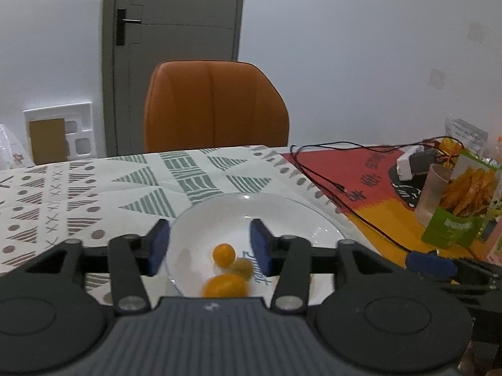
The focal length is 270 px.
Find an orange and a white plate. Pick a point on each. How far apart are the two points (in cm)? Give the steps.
Orange: pixel (224, 254), depth ≈ 26.0 cm
White plate: pixel (220, 219), depth ≈ 32.8 cm
Gap in the image plane ≈ 2.3 cm
Depth gap = 32.8 - 26.0 = 6.8 cm
Distance = sqrt(gap in the image plane^2 + depth gap^2) = sqrt(2.3^2 + 6.8^2) = 7.2 cm
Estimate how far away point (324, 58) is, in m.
1.010
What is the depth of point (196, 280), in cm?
25.0
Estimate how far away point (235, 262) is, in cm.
26.9
